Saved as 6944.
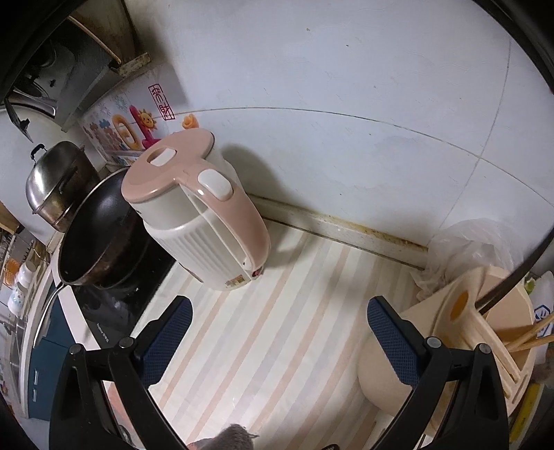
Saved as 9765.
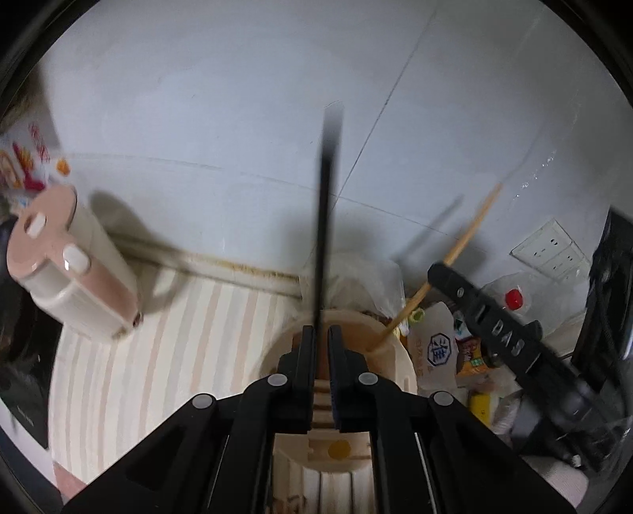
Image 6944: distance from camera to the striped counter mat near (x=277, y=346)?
approximately 10.6 inches
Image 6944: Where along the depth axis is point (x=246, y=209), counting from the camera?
approximately 6.8 inches
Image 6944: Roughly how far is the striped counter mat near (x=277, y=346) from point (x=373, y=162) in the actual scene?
approximately 10.5 inches
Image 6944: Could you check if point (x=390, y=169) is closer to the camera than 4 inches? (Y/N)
N
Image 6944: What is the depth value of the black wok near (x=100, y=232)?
approximately 15.3 inches
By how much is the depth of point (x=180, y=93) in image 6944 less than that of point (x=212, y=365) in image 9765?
3.2 inches
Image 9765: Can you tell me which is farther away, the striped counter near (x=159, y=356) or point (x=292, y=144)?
the striped counter near (x=159, y=356)
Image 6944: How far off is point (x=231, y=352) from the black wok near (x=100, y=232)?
approximately 16.9 inches
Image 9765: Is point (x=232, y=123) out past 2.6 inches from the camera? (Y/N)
Y
